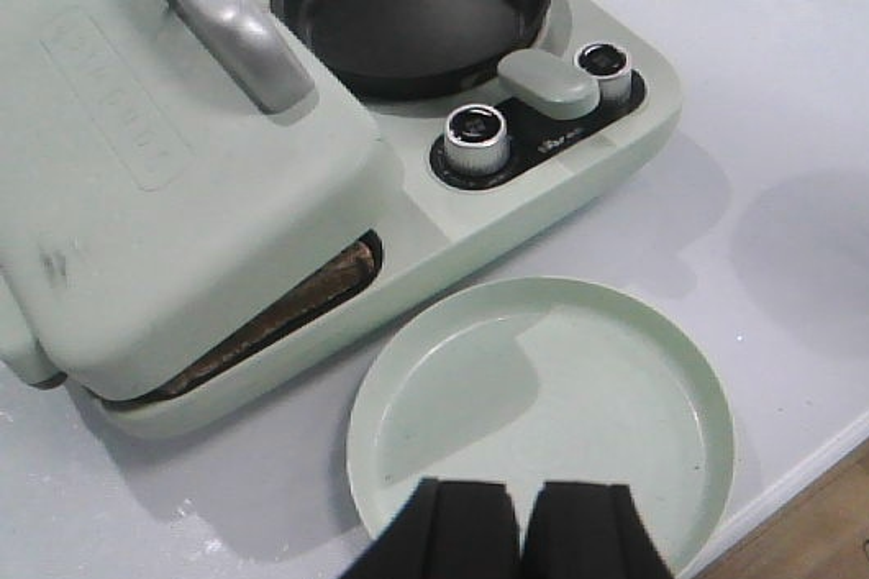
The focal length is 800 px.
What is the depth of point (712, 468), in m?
0.38
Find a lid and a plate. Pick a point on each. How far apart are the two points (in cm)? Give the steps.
Lid: at (166, 205), depth ≈ 33.2 cm
Plate: at (522, 384), depth ≈ 41.2 cm
Offset in the image plane ≈ 16.4 cm
Depth offset = 41.2 - 33.2 = 8.0 cm
Straight-line distance = √(offset in the image plane² + depth offset²) = √(16.4² + 8.0²) = 18.2 cm
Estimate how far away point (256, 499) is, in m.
0.39
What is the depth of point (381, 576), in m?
0.09
